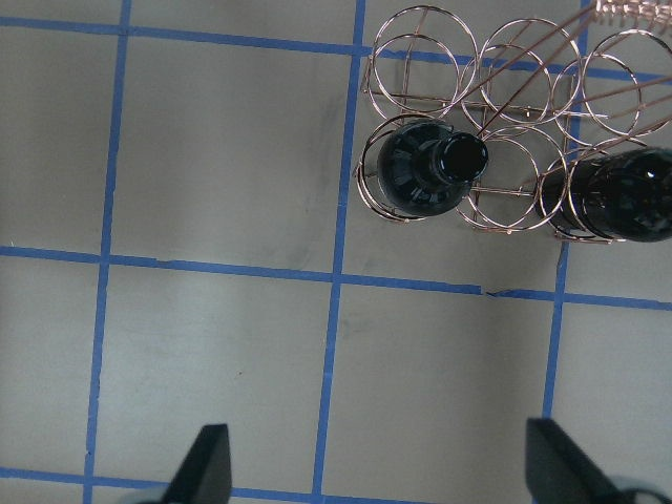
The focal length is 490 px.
Need depth of the point at (520, 28) from the camera. [centimetres]
51.1 cm.
depth of the point at (286, 101)
[centimetres]
50.8 cm.
Camera distance of the point at (561, 229) (centimetres)?
46.3 cm.
